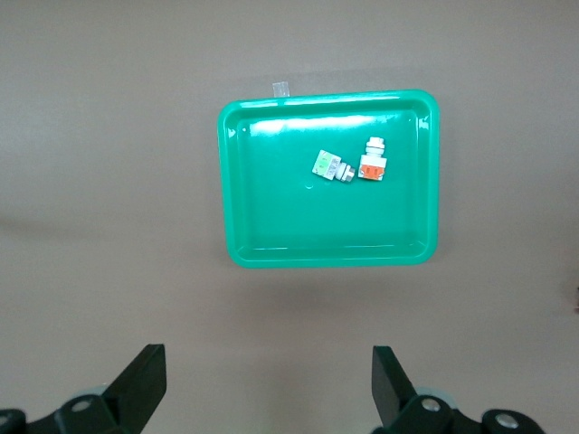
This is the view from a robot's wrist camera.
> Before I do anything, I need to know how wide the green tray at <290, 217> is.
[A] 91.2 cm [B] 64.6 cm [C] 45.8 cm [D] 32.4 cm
D
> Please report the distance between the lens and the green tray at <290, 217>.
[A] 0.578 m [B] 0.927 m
A
